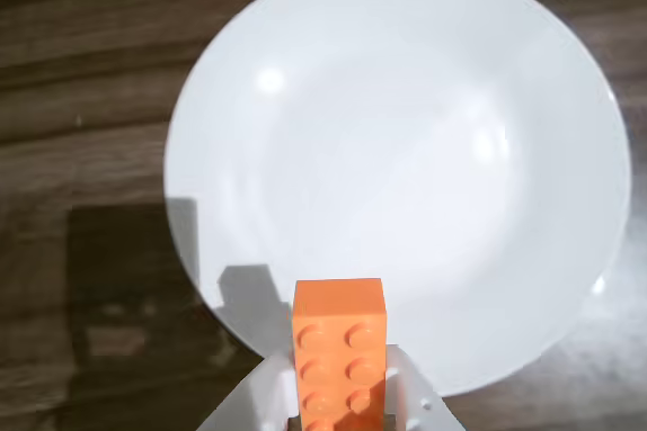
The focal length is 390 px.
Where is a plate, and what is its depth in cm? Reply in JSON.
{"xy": [451, 93], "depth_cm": 17.5}
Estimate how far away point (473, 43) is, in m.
0.177
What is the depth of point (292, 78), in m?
0.178
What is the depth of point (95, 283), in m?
0.178
